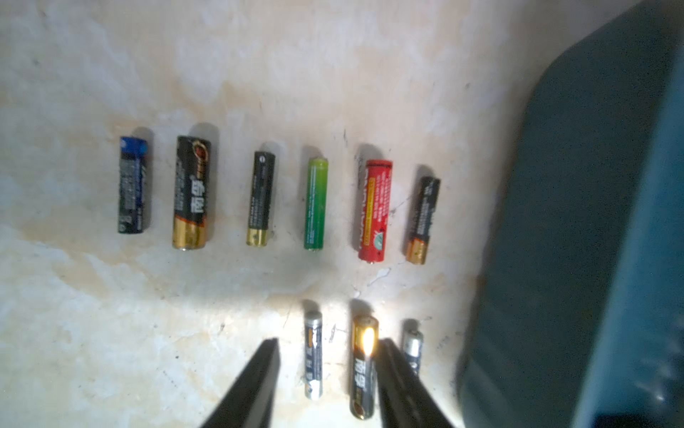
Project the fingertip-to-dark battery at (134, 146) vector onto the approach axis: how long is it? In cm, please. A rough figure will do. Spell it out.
Five centimetres
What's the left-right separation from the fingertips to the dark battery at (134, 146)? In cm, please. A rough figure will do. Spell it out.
Left nine centimetres
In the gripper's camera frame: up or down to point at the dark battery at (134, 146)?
Up
